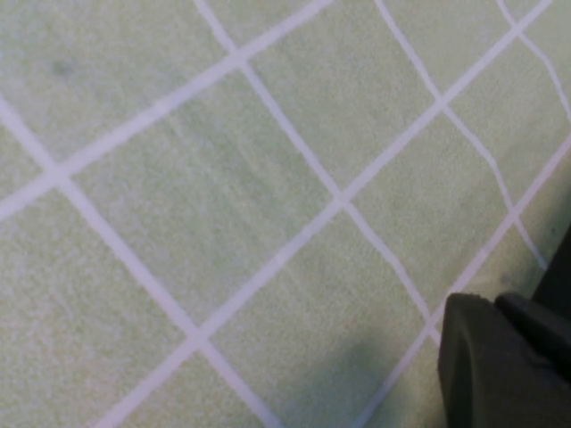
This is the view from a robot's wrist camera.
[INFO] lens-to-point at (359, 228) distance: 125 millimetres
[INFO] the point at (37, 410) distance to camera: 88 millimetres
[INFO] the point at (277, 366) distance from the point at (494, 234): 76 millimetres
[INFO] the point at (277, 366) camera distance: 109 millimetres
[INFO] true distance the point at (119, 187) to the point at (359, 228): 55 millimetres
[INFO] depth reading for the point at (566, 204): 167 millimetres
